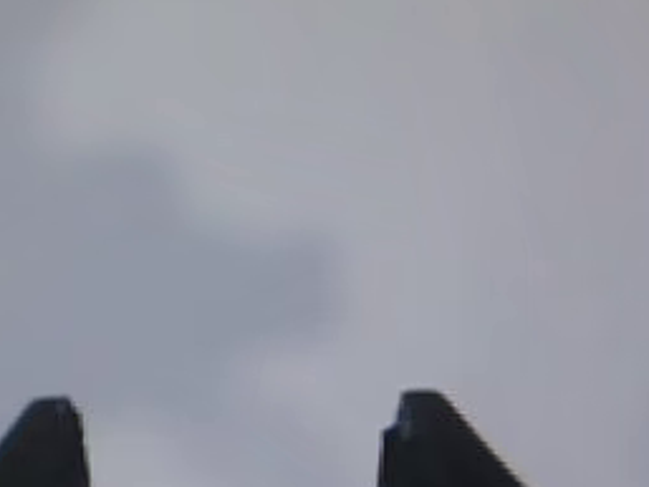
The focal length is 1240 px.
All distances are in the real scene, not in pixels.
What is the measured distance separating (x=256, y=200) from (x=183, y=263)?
0.083ft

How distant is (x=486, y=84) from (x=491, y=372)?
0.077 metres

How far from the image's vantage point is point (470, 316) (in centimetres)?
32.2

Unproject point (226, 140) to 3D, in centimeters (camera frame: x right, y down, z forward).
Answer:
(-2.6, -2.7, 32.0)

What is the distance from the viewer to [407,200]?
32.6 centimetres

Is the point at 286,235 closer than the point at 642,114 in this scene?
Yes

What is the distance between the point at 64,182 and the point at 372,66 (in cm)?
8.8

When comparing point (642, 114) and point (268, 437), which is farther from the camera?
point (642, 114)

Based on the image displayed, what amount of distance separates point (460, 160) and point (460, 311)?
0.133 ft

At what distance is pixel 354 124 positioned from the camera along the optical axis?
327 millimetres

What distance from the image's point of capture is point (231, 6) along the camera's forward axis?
32.8 cm

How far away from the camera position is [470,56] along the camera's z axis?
33.8 cm

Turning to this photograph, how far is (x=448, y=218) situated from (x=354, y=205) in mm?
25

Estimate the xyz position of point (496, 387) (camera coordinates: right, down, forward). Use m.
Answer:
(0.043, 0.036, 0.319)

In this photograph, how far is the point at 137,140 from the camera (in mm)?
316

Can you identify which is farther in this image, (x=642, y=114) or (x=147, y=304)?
(x=642, y=114)

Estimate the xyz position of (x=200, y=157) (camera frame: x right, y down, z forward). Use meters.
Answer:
(-0.032, -0.022, 0.318)

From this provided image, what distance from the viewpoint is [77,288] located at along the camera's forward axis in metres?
0.305

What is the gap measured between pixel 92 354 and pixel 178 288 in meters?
0.027

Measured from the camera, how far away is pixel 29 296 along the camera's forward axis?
11.90 inches

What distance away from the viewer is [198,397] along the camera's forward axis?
0.305m
